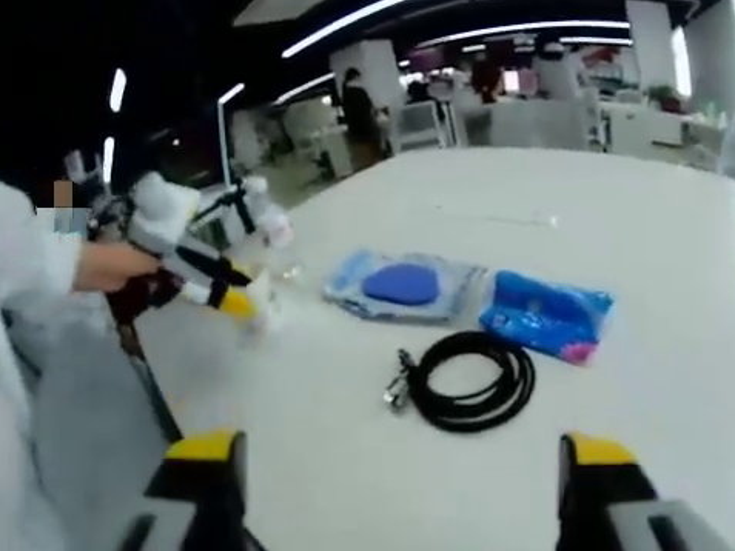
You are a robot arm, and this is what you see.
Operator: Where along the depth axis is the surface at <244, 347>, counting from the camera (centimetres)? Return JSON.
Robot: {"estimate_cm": 41.9}
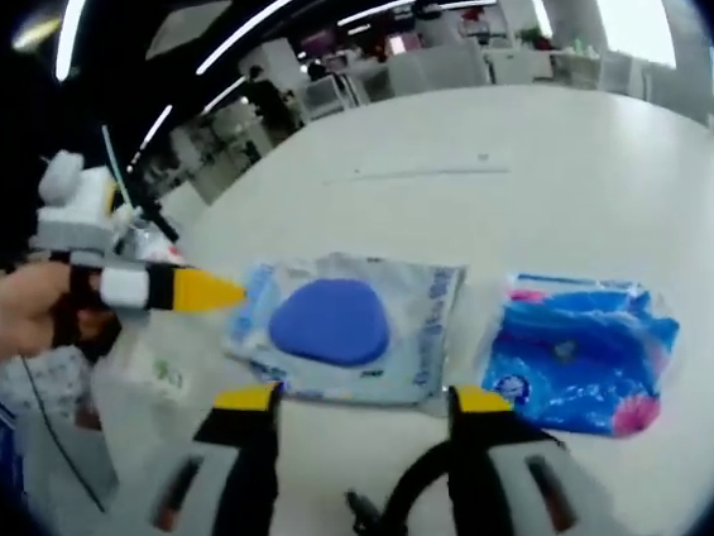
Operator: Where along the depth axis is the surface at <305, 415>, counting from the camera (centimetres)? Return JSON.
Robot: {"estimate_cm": 16.7}
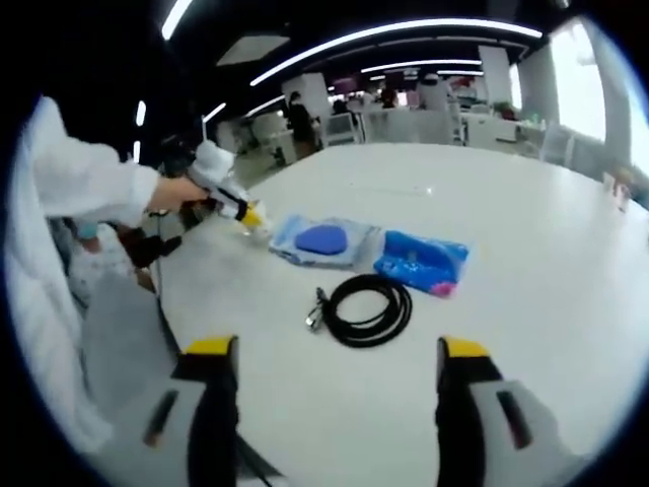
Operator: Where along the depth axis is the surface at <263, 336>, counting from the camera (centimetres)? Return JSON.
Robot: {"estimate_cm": 26.4}
